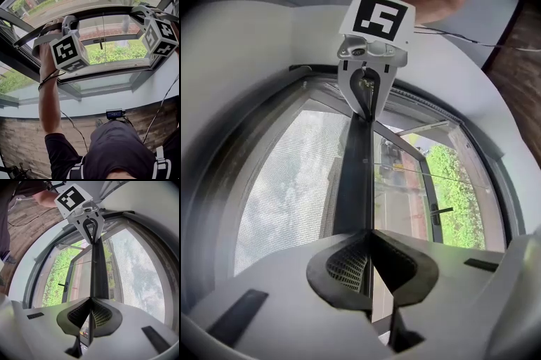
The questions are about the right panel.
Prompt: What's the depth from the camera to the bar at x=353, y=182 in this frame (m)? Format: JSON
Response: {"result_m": 0.125}

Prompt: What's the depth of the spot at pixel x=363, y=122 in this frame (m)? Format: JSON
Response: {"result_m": 0.167}

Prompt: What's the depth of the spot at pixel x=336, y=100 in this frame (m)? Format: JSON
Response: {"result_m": 0.378}

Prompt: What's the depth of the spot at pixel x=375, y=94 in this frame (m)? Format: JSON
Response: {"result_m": 0.145}

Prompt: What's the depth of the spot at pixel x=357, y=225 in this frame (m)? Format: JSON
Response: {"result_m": 0.109}

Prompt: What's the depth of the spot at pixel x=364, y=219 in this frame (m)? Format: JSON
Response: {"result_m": 0.113}

